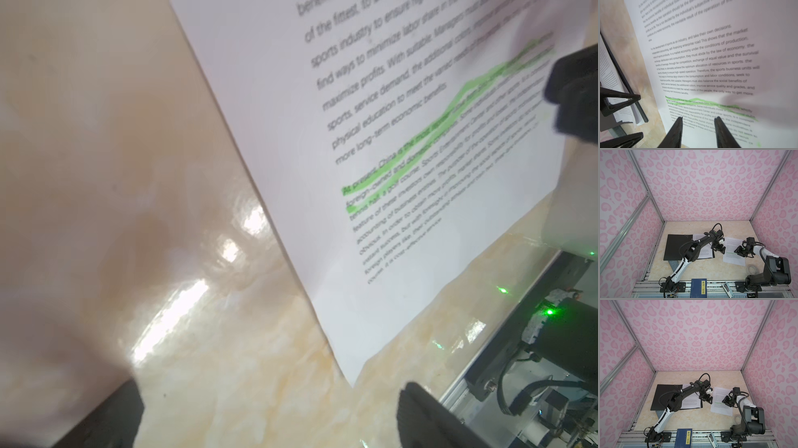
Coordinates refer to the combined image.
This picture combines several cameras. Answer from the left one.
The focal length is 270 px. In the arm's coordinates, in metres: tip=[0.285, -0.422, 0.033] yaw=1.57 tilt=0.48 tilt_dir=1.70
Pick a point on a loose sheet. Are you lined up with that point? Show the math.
Loose sheet: pixel (415, 168)
Going straight down, the gripper lands at: (239, 352)
Gap right in the image ≈ 0.089 m
Gap up in the image ≈ 0.064 m
Image right, in the arm's axes = (cos(yaw), sin(yaw)) = (cos(1.57), sin(1.57)) = (0.001, 1.000)
Image up, in the arm's axes = (-sin(yaw), cos(yaw)) = (-1.000, 0.001)
Move = gap right * image right + gap up * image up = 0.089 * (0.001, 1.000) + 0.064 * (-1.000, 0.001) = (-0.064, 0.089) m
Goal = tip + move = (0.285, -0.422) + (-0.064, 0.089) = (0.221, -0.333) m
Distance to move = sqrt((-0.064)^2 + 0.089^2) = 0.110 m
Lined up (within 0.02 m)? 0.110 >= 0.02, so no
